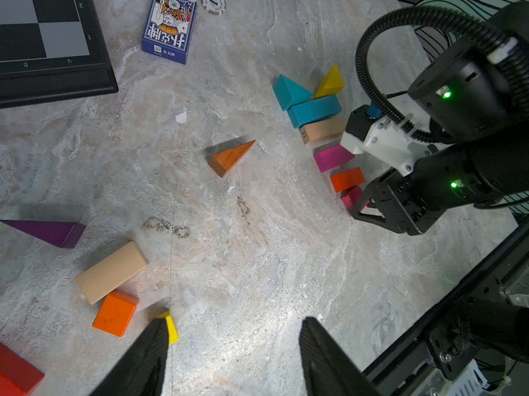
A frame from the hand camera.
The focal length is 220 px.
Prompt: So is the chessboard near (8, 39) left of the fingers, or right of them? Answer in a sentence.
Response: To line up with the chessboard near (8, 39), the gripper must shift left.

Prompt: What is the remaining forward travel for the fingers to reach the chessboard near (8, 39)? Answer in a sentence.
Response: Moving straight along its axis, the tool tip reaches the level of the chessboard near (8, 39) after 20.7 centimetres.

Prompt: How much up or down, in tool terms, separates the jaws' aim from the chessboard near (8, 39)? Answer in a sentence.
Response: The gripper's vertical error to the chessboard near (8, 39), expressed in its own frame, is 12.5 centimetres up.

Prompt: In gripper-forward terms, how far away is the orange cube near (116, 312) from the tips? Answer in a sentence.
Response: The approach-axis offset between the TCP and the orange cube near (116, 312) is 8.2 centimetres.

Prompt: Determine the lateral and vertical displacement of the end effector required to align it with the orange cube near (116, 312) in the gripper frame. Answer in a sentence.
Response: Aligning the claw with the orange cube near (116, 312) in the gripper's frame takes 11.0 centimetres left and 9.6 centimetres down.

